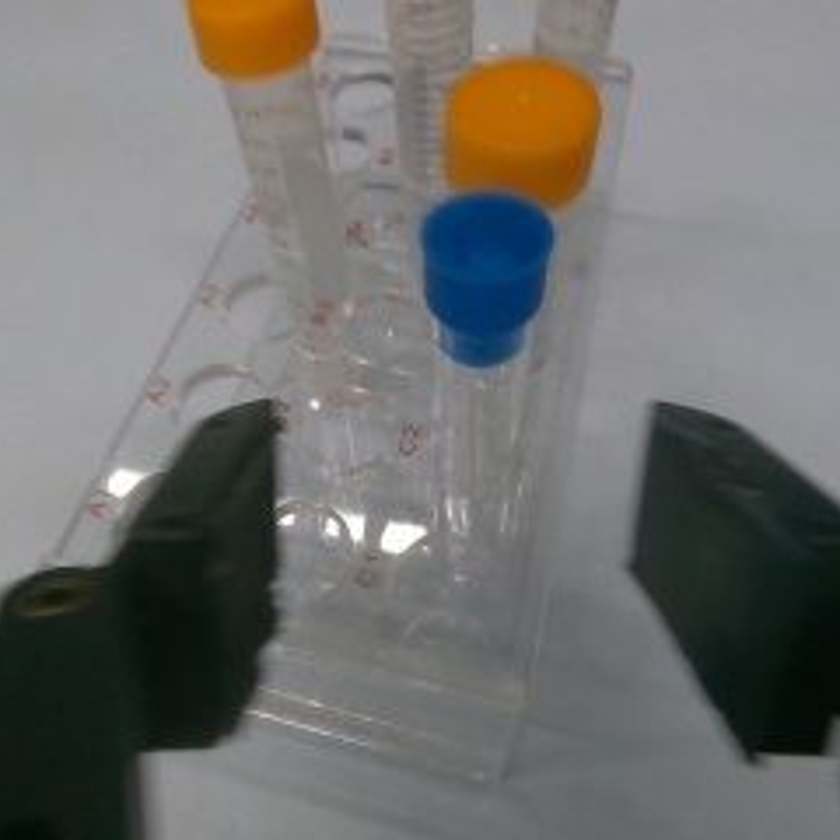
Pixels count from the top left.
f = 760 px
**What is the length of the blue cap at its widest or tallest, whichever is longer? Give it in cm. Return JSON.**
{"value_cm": 2}

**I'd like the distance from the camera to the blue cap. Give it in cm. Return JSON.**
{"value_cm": 9}

